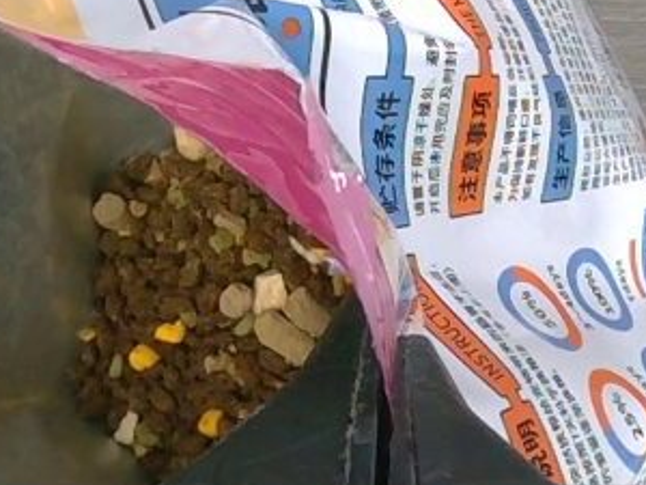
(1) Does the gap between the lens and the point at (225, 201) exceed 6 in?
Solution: yes
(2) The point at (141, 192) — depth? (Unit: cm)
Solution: 30.1
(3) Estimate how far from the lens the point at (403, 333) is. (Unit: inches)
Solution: 5.4
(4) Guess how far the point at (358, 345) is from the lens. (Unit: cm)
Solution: 13.0
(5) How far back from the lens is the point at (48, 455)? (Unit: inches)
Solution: 10.8
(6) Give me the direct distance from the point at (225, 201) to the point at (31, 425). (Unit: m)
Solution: 0.087
